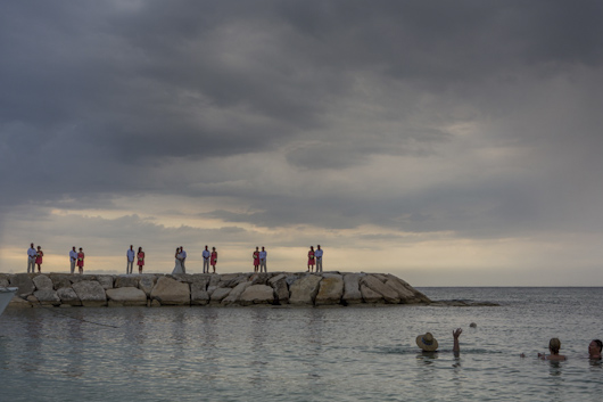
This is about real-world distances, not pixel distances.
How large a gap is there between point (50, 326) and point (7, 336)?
13.6ft

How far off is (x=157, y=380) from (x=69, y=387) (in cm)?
212

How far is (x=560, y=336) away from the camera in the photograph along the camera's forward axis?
29784 mm

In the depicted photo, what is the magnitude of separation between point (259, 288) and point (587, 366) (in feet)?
96.7

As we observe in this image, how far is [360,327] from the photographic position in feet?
99.1

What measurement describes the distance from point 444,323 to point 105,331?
19113mm

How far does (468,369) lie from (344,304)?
2838 centimetres

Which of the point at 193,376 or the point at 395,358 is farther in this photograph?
the point at 395,358

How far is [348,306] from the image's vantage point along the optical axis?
1796 inches

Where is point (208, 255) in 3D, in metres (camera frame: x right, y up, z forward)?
(-7.35, -4.35, 47.80)

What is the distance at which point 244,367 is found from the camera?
17928 mm

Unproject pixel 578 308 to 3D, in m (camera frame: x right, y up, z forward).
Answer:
(30.79, -11.90, 66.09)

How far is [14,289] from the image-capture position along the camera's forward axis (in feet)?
98.5

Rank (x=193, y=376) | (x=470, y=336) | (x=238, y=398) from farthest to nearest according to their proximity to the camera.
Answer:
(x=470, y=336), (x=193, y=376), (x=238, y=398)

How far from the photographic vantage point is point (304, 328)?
29.1m

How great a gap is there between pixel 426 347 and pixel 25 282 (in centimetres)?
3289

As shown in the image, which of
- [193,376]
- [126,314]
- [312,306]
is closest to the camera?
[193,376]

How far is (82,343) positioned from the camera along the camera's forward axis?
77.5 ft

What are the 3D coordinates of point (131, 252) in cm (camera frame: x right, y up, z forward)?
(-1263, -382, 4488)

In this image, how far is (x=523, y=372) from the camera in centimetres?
1724

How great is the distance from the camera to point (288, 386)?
14.9 metres

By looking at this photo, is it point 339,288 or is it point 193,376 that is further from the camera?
point 339,288

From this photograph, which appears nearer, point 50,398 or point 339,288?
point 50,398
